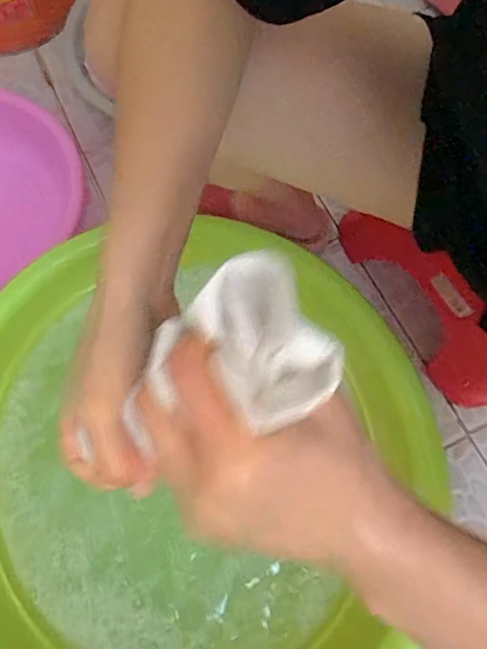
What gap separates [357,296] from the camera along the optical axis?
598mm

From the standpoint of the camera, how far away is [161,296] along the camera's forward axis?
0.315 m

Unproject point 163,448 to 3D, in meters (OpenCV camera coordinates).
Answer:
(-0.036, 0.050, 0.241)

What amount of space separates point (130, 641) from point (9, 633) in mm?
120

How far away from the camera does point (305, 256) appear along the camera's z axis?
0.597m

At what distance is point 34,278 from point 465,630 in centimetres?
45.4

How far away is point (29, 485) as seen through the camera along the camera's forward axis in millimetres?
599

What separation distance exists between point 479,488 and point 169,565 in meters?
0.397

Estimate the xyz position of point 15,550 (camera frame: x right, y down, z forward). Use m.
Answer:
(-0.238, 0.222, 0.576)

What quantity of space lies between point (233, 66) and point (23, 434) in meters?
0.481

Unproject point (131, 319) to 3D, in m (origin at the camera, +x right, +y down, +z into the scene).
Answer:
(-0.064, -0.005, 0.296)

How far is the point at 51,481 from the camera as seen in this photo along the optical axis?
0.596m

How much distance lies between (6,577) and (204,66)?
0.515 m

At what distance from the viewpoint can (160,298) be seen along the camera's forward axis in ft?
1.032

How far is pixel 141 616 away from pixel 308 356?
489 mm

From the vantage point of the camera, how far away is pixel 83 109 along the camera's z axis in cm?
79.9

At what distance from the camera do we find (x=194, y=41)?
27.8 centimetres

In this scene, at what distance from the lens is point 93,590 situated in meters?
0.595
